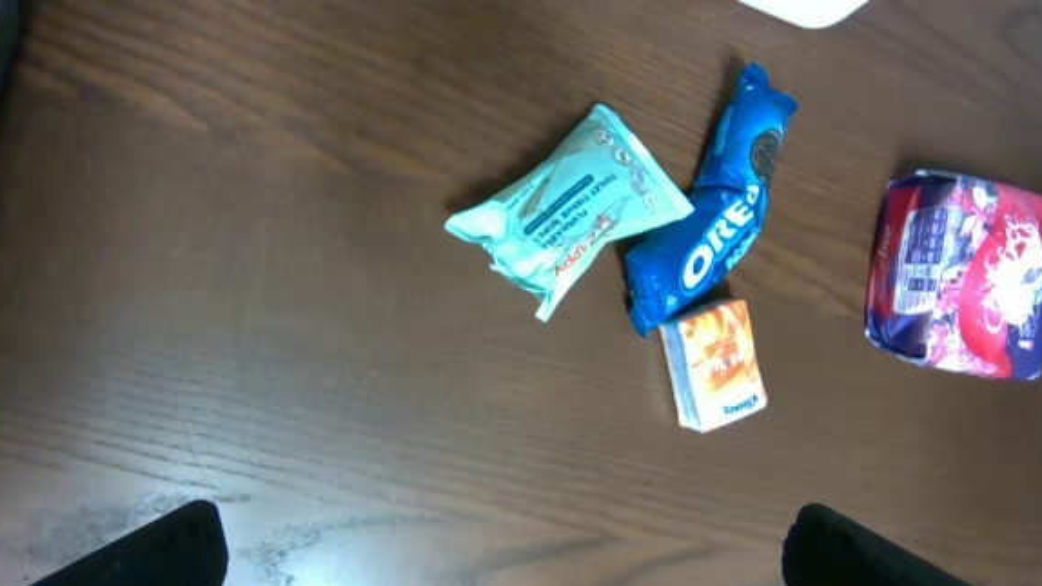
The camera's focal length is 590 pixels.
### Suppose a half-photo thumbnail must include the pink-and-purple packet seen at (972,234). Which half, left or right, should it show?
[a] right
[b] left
[a] right

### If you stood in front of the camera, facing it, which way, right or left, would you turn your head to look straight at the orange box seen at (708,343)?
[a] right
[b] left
[b] left

